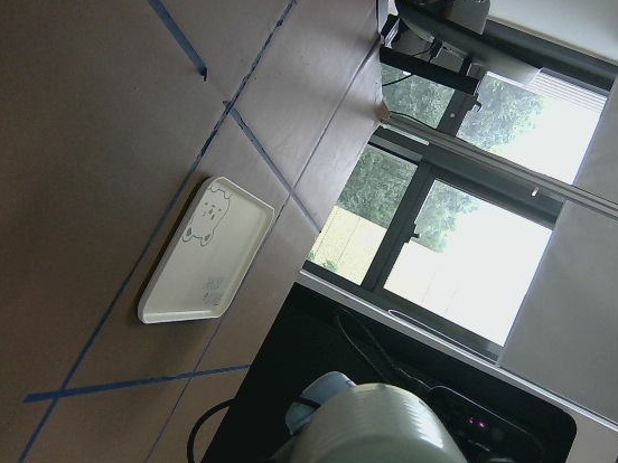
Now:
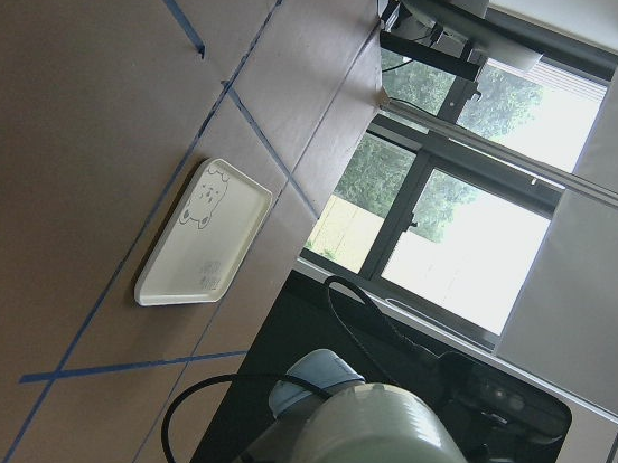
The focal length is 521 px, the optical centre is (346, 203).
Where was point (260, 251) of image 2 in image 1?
[262, 265]
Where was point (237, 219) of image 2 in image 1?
[239, 235]
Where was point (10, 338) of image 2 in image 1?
[15, 358]
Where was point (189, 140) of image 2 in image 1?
[192, 159]
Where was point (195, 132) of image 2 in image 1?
[197, 151]
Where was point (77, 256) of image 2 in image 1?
[82, 276]
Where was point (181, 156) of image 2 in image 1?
[184, 175]
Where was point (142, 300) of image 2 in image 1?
[146, 317]
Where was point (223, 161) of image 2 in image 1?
[225, 179]
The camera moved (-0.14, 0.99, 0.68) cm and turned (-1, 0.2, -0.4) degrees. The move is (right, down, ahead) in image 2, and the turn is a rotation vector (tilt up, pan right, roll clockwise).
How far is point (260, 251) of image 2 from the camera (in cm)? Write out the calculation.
In image 1: (262, 265)
Lens distortion: small
With the camera's turn undone = (262, 265) rotated by (1, -0.2, 0.4) degrees = (260, 255)
Shift in y = 255 - 251 = 4 px, too small to triangulate
Estimated depth ~ 108.1 cm
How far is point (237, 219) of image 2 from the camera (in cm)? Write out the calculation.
In image 1: (239, 235)
Lens distortion: small
With the camera's turn undone = (239, 235) rotated by (1, -0.2, 0.4) degrees = (237, 225)
Shift in y = 225 - 219 = 6 px, too small to triangulate
Estimated depth ~ 89.1 cm
